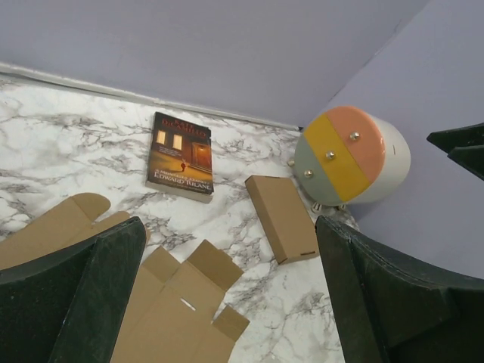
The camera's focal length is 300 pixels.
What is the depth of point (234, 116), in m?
0.832
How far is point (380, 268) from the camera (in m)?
0.082
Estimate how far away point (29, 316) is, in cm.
6.9
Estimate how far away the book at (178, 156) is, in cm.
61.9
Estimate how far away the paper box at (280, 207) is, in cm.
67.7
